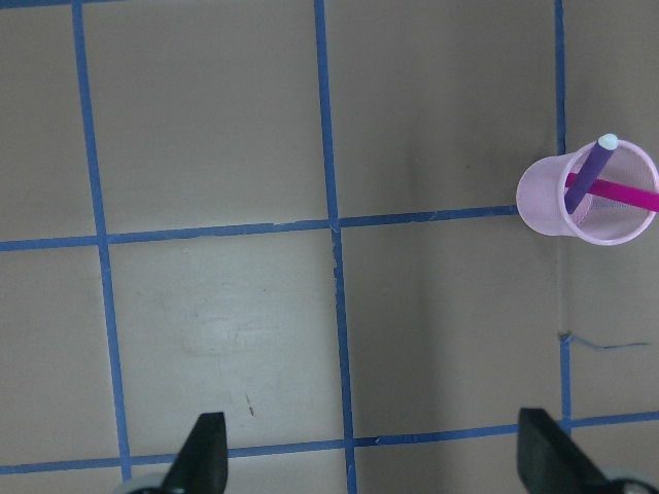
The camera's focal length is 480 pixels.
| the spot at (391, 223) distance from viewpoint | 0.50m. |
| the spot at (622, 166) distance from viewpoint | 0.44m. |
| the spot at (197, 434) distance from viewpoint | 0.13m. |
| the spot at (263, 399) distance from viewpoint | 0.52m. |
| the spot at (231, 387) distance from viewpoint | 0.51m. |
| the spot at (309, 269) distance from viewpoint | 0.51m. |
